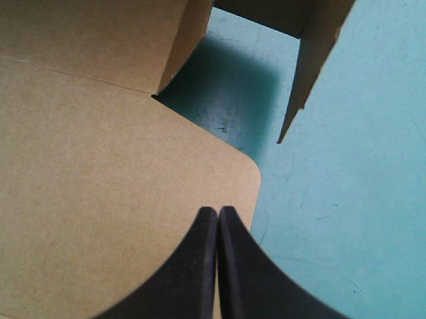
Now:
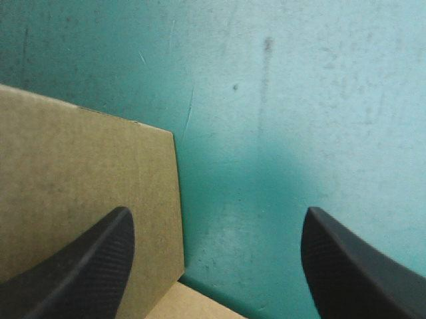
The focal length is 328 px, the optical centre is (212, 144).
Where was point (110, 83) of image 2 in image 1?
out of view
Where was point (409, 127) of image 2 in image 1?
[362, 44]
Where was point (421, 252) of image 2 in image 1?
[365, 126]
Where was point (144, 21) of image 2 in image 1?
out of view
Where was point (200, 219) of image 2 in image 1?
[201, 76]
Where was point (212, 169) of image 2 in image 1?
[218, 42]
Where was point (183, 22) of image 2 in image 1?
out of view
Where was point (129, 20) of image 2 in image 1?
out of view
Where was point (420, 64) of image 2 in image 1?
[371, 9]
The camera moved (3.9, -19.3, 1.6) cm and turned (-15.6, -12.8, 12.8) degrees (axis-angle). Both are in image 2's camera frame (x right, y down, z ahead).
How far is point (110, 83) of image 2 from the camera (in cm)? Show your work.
Same point in image 1: out of view, so can't triangulate
Depth: about 25.4 cm
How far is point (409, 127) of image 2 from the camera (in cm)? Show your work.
Same point in image 1: (362, 44)
Lens distortion: small
Without the rotation = (362, 44) rotated by (15.6, 12.8, -12.8) degrees = (450, -144)
Shift in y = -144 - 127 = -271 px
Pixels from centre = -144 - 144 = -288 px
Depth = (focal length * move down - pixels from centre * move ahead) / shift = (328 * (-19.3) - (-288) * 1.6) / (-271) = (-6330.4 - (-460.8)) / (-271) = -5869.6 / (-271) = 21.7 cm
